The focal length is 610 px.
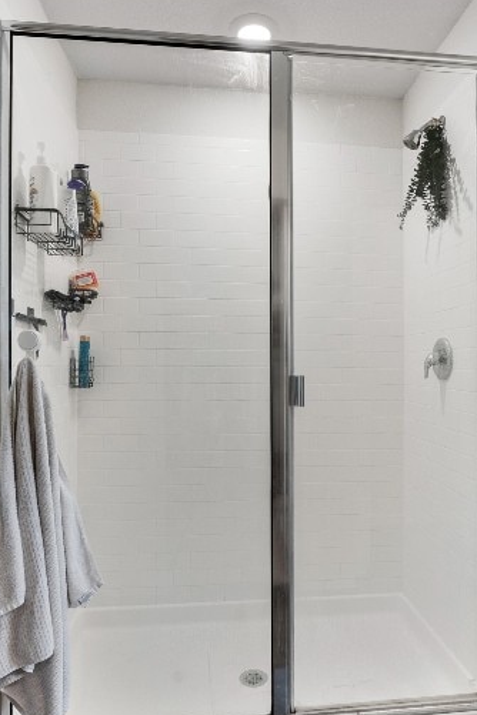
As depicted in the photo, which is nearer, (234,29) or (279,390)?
(279,390)

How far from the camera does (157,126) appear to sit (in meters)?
2.01

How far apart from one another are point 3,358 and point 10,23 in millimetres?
971

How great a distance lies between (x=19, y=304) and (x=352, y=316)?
103cm

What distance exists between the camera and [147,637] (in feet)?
6.76

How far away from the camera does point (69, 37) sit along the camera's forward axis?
183 cm

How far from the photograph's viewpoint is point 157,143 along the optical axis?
2.01 metres

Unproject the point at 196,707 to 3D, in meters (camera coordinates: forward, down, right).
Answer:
(1.91, 1.08, -0.13)

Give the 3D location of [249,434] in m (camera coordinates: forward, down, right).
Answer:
(1.99, 0.25, 0.04)

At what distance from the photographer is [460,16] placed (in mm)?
2207

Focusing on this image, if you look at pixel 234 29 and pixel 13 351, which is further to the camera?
pixel 234 29

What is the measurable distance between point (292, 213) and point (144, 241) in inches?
19.2

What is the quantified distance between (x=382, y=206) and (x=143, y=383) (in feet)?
3.22

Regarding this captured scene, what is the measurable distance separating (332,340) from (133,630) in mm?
1165

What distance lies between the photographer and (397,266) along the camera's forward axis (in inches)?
77.8

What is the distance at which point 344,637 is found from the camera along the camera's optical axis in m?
1.97

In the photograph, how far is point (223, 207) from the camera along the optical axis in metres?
1.98

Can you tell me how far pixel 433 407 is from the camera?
2021mm

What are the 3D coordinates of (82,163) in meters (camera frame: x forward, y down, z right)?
(2.00, -0.63, -0.50)

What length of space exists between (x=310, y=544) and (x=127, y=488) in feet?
2.06
